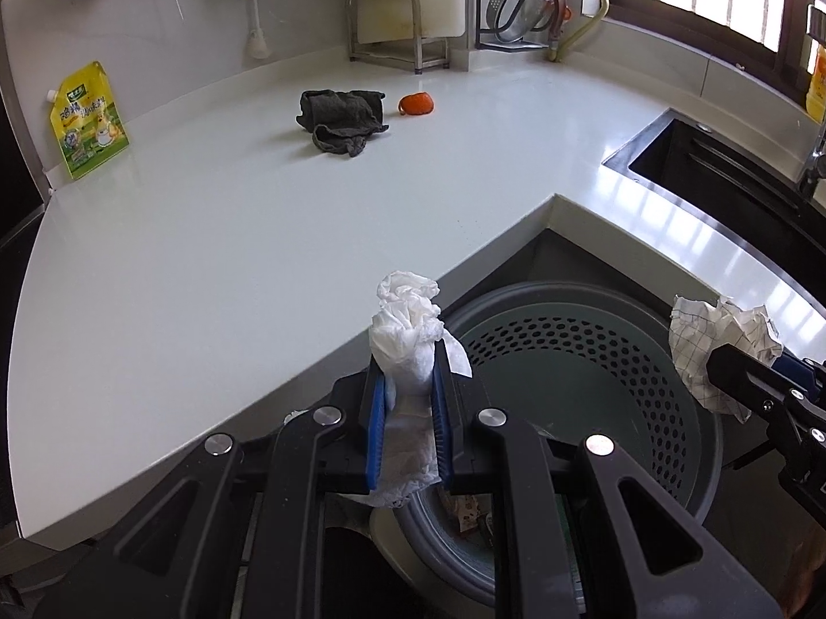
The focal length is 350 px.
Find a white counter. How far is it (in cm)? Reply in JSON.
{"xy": [208, 248], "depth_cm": 23.3}
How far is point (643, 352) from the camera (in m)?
0.266
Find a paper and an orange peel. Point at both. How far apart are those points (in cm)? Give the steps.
Paper: at (707, 341), depth: about 10.8 cm
Orange peel: at (416, 104), depth: about 39.0 cm
Offset across the image: about 25.1 cm
Depth offset = 39.0 - 10.8 = 28.2 cm
Distance = sqrt(offset across the image^2 + depth offset^2) = sqrt(25.1^2 + 28.2^2) = 37.8 cm
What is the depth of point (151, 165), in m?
0.362
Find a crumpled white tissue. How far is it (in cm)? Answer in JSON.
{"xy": [406, 336], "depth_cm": 10.1}
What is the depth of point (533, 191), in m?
0.274
